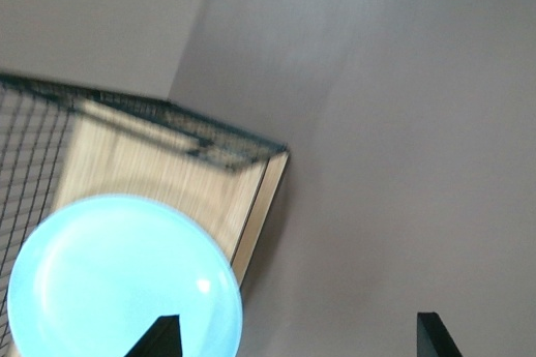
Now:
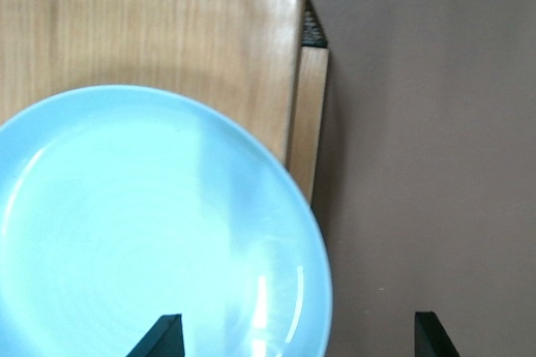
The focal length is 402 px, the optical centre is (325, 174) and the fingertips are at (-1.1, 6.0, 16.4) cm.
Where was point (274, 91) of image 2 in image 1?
[236, 216]
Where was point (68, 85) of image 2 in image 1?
[112, 186]
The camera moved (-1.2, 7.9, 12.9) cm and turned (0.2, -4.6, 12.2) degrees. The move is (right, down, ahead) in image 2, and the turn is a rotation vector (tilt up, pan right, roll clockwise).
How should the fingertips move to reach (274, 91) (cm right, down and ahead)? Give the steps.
In image 1: (236, 216)
Lens distortion: small
Corrected for the turn = (236, 216) rotated by (-0.2, 4.6, -12.2) degrees = (280, 231)
Disparity in y = 231 - 91 = 140 px
Pixels from centre = 231 - 174 = 57 px
Depth = (focal length * move down - pixels from centre * move ahead) / disparity = (402 * 7.9 - 57 * 12.9) / 140 = (3175.8 - 735.3) / 140 = 2440.5 / 140 = 17.4 cm
Right of the camera = (x - centre x) * depth / focal length = (274 - 325) * 17.4 / 402 = -2.2 cm
Down from the camera = (y - centre y) * depth / focal length = (91 - 174) * 17.4 / 402 = -3.6 cm
Offset = (right, down, depth) - fingertips = (-2.2, -3.6, 17.4) - (-1.1, 6.0, 16.4) = (-1.1, -9.6, 1.0) cm
Between the fingers? no
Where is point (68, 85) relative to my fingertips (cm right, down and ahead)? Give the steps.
In image 1: (112, 186)
Lens distortion: small
Corrected for the turn = (112, 186) rotated by (-0.2, 4.6, -12.2) degrees = (159, 227)
Disparity in y = 227 - 85 = 142 px
Pixels from centre = 227 - 174 = 53 px
Depth = (focal length * move down - pixels from centre * move ahead) / disparity = (402 * 7.9 - 53 * 12.9) / 142 = (3175.8 - 683.7) / 142 = 2492.1 / 142 = 17.6 cm
Right of the camera ~ -11.4 cm
Down from the camera ~ -4.0 cm
Offset = (right, down, depth) - fingertips = (-11.4, -4.0, 17.6) - (-1.1, 6.0, 16.4) = (-10.3, -10.0, 1.2) cm
Between the fingers? no
